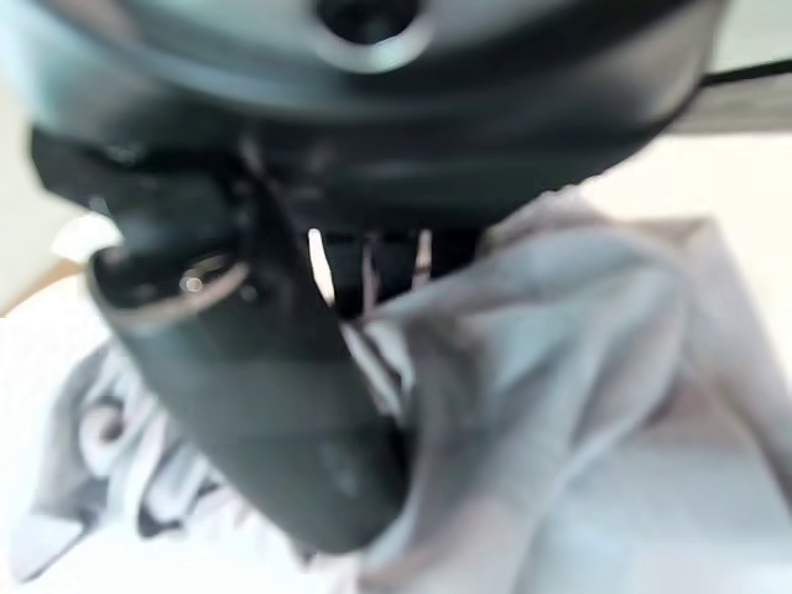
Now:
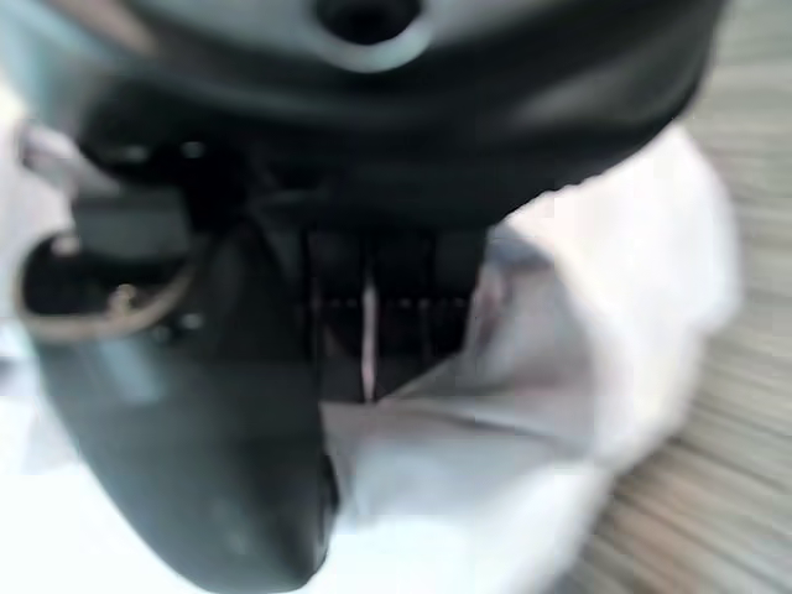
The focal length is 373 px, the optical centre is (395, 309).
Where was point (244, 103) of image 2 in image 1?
on the gripper
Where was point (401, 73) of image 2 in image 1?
on the gripper
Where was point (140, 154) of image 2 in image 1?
moved
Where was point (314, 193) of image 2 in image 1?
on the gripper
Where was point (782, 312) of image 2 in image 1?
out of view
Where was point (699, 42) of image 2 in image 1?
on the gripper
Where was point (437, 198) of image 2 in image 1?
on the gripper
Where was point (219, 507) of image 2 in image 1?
moved
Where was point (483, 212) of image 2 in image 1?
on the gripper
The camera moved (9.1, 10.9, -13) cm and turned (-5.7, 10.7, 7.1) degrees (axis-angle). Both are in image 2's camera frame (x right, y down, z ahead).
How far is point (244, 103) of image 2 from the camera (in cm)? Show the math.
In image 1: it moves with the camera, so can't triangulate
Estimated depth ≈ 4.4 cm
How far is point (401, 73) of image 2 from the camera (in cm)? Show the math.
In image 1: it moves with the camera, so can't triangulate
Estimated depth ≈ 4.2 cm
